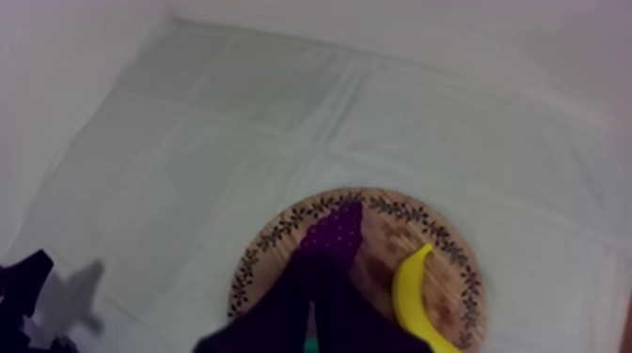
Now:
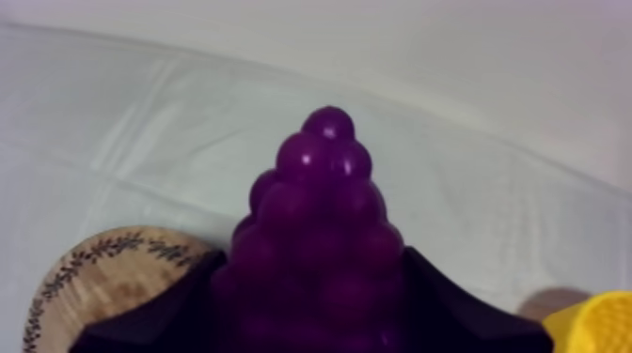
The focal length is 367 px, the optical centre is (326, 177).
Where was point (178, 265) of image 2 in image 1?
[400, 216]
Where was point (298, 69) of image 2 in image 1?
[475, 73]
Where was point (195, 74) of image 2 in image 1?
[392, 72]
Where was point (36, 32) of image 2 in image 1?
[216, 27]
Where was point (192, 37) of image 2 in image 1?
[385, 41]
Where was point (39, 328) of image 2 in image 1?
[250, 275]
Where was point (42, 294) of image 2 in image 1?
[257, 245]
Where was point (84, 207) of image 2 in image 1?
[301, 172]
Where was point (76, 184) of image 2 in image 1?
[291, 153]
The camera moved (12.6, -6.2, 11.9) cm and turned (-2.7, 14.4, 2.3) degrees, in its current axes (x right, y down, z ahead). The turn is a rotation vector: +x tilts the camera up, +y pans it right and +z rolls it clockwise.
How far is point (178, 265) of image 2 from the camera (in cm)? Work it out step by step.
Same point in image 1: (400, 216)
Lens distortion: too large to triangulate
Estimated depth ≈ 33.5 cm
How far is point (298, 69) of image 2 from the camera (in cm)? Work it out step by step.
Same point in image 1: (475, 73)
Lens distortion: too large to triangulate
Estimated depth ≈ 44.8 cm
